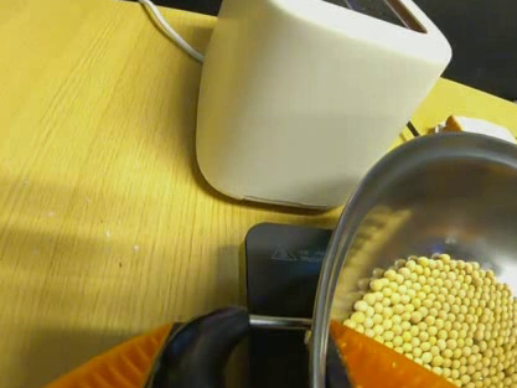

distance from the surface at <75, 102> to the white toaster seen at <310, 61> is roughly 22 centimeters
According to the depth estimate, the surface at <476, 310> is 21 centimeters from the camera.
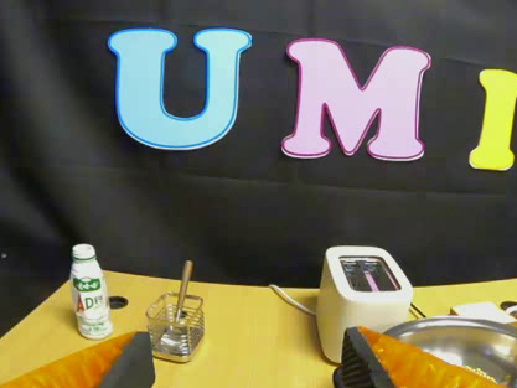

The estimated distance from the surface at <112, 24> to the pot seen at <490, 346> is 107 centimeters.
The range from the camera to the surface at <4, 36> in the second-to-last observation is 33 centimeters.
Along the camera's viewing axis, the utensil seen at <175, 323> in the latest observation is 58 centimeters out.
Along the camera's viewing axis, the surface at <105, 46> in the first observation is 37 centimeters out.
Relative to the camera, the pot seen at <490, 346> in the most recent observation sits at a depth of 50 centimeters.
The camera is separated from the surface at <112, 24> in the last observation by 83 centimeters.
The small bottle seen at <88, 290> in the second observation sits 60 centimeters from the camera.
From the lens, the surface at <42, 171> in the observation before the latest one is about 25 centimeters away.
